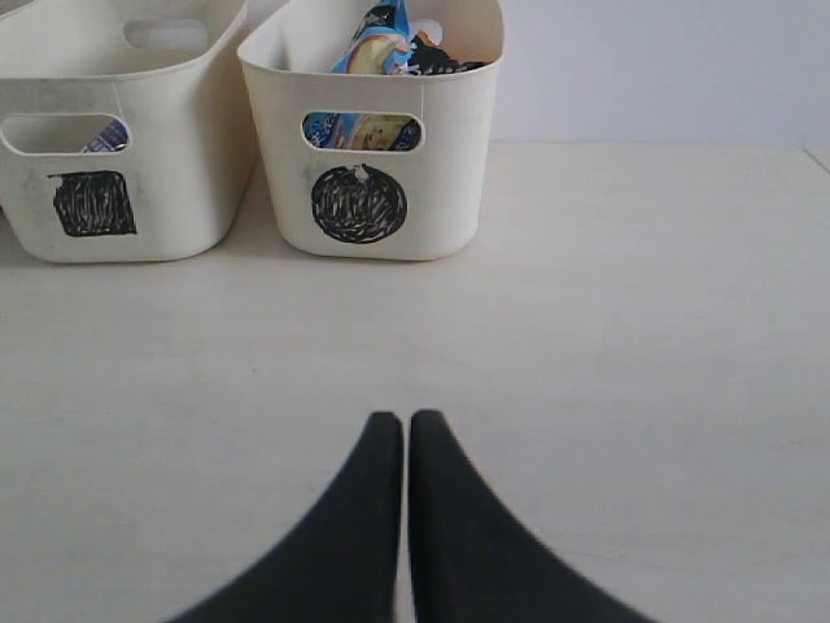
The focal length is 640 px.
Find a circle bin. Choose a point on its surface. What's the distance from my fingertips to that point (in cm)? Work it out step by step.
Where the fingertips would meet: pixel (409, 453), depth ≈ 12.0 cm
Circle bin: pixel (428, 184), depth ≈ 43.7 cm
Ahead = object depth - fingertip depth = 43.7 - 12.0 = 31.7 cm
Right of the fingertips ≈ 1.2 cm
Down from the fingertips ≈ -9.9 cm
Total distance = sqrt(ahead^2 + right^2 + down^2) = sqrt(31.7^2 + 1.2^2 + (-9.9)^2) = 33.2 cm
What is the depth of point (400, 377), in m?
0.376
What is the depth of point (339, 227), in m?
0.462
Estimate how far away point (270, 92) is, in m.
0.408
